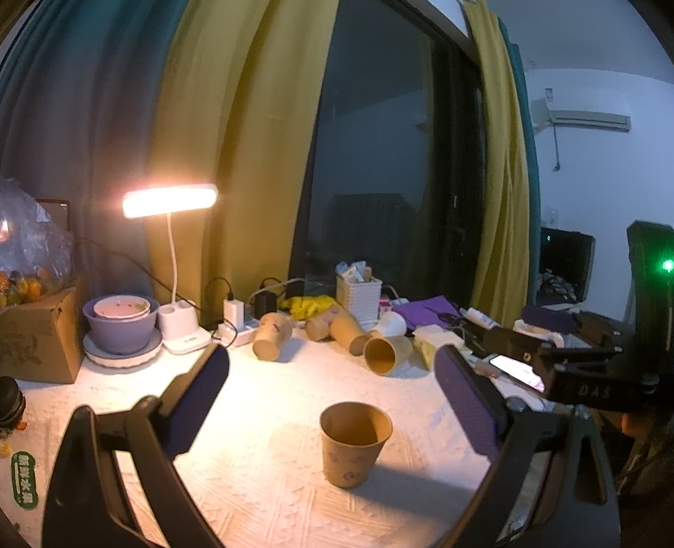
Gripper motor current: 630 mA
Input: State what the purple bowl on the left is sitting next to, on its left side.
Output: a cardboard box
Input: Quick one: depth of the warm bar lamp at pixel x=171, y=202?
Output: 13.3 inches
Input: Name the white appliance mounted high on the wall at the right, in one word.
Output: air-conditioner
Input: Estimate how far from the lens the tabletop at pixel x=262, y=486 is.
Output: 8.1 inches
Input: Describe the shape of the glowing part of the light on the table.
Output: a long rounded bar
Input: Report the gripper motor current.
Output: 630 mA
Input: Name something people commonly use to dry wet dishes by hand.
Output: a dish towel
